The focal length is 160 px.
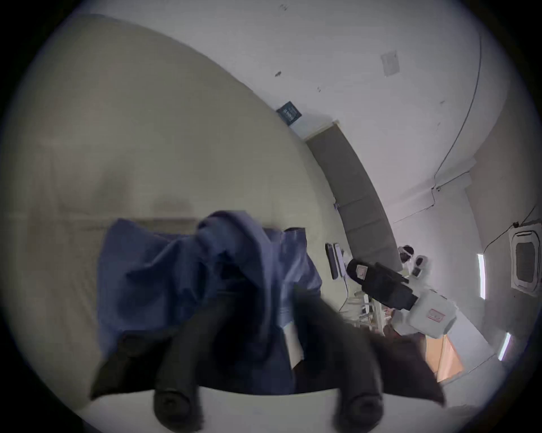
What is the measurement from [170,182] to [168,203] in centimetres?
3.3

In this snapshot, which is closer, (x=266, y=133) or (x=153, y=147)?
(x=153, y=147)

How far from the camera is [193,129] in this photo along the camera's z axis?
0.25 meters

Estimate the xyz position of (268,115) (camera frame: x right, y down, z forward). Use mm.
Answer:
(-16, -527, 718)

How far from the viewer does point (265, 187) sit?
1.270 ft

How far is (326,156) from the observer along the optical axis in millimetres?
1056

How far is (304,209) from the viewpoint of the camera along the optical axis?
54.7cm

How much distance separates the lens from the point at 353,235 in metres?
0.86

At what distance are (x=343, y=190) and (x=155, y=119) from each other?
1.00 meters

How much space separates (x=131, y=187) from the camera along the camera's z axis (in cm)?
13.6

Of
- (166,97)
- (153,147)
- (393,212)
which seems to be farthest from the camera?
(393,212)

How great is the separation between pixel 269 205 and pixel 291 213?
0.10 meters

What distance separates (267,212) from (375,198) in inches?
31.77

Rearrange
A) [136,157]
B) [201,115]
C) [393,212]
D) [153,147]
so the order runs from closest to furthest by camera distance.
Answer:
1. [136,157]
2. [153,147]
3. [201,115]
4. [393,212]

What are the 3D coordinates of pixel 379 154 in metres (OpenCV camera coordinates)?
(1.406, -0.821, 1.665)

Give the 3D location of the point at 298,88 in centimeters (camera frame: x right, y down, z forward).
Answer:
(17.5, -83.5, 81.3)

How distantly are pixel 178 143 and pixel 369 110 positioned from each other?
1.52 metres

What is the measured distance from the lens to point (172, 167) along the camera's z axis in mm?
193

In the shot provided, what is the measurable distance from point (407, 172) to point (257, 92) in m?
3.29

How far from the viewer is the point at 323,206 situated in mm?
753

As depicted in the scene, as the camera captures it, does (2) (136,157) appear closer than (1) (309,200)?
Yes

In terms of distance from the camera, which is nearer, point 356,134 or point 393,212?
point 356,134

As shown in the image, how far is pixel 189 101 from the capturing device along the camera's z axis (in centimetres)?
26.7
